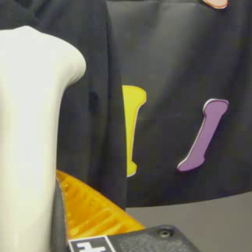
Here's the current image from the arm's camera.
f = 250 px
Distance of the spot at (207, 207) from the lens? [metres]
That's 0.582 m.
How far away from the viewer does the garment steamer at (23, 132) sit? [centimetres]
11.7 cm from the camera.
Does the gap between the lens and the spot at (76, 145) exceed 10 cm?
Yes
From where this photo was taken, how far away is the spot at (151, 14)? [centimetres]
It's roughly 68.9 cm from the lens.
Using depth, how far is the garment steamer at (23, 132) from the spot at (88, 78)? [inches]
That's roughly 6.8 in.
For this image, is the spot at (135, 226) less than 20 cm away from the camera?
Yes
